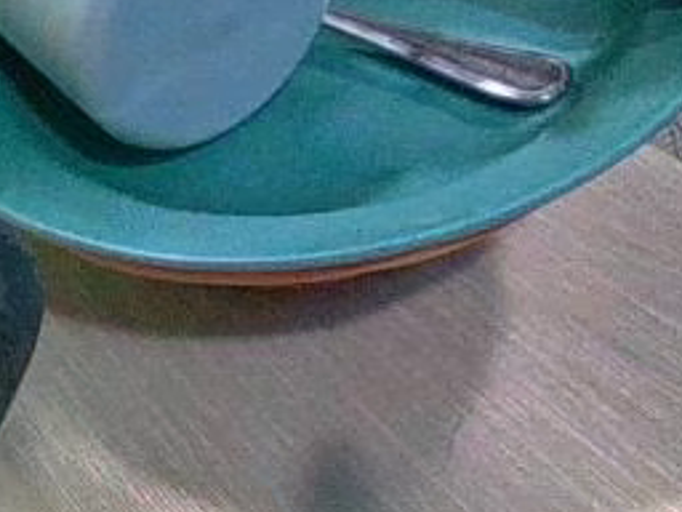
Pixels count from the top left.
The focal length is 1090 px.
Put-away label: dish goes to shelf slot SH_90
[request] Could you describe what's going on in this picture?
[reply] A teal dish with a raised rim sits on a pale, finely streaked surface and casts a soft shadow. Inside it are a pale, rounded object and a shiny metal utensil handle. A dark shape pokes in at the left edge.
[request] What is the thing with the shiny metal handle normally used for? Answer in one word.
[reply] Eating
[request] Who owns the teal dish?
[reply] I can't tell from the photo.
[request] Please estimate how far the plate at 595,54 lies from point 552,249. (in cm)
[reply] 6.0 cm
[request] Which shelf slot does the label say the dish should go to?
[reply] SH_90
